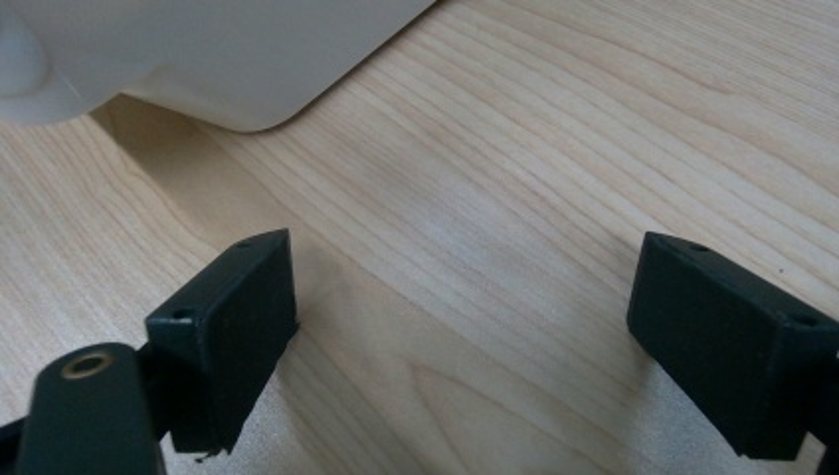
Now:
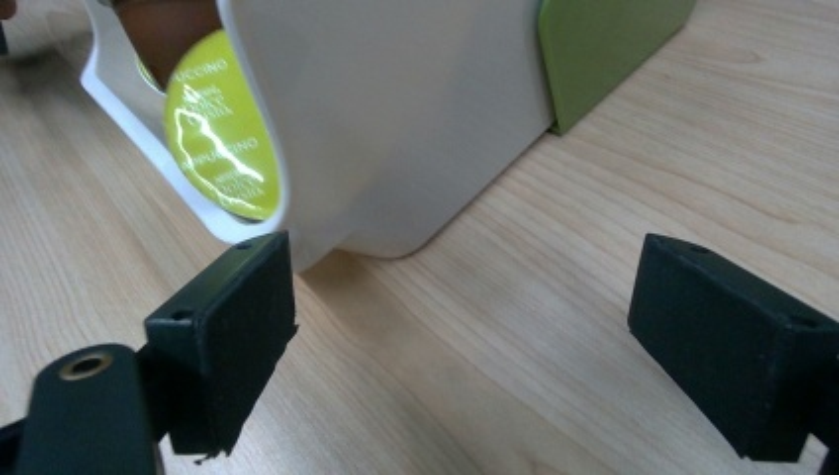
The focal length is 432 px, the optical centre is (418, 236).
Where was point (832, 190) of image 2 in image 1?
[768, 60]
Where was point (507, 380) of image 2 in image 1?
[390, 274]
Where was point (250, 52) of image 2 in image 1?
out of view
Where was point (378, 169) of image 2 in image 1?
out of view
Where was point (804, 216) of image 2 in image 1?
[738, 87]
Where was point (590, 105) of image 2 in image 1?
out of view
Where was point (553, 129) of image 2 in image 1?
out of view
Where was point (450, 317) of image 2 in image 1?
[324, 202]
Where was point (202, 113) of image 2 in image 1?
out of view
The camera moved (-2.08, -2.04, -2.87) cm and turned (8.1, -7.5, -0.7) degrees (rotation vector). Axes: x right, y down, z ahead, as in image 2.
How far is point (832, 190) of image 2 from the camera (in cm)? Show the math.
Match in image 1: (768, 60)
Lens distortion: small
With the camera's turn undone = (768, 60) rotated by (-8.1, 7.5, 0.7) degrees = (854, 116)
Disparity in y = 116 - 190 = -74 px
Pixels from centre = 116 - 236 = -120 px
Depth = (focal length * move down - pixels from centre * move ahead) / disparity = (432 * (-2.04) - (-120) * (-2.87)) / (-74) = (-881.28 - 344.4) / (-74) = -1225.68 / (-74) = 16.6 cm
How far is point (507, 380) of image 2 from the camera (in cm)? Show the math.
Match in image 1: (390, 274)
Lens distortion: small
With the camera's turn undone = (390, 274) rotated by (-8.1, 7.5, 0.7) degrees = (446, 337)
Disparity in x = 446 - 507 = -61 px
Pixels from centre = 446 - 418 = 28 px
Depth = (focal length * move right - pixels from centre * move ahead) / disparity = (432 * (-2.08) - 28 * (-2.87)) / (-61) = (-898.56 - (-80.36)) / (-61) = -818.2 / (-61) = 13.4 cm
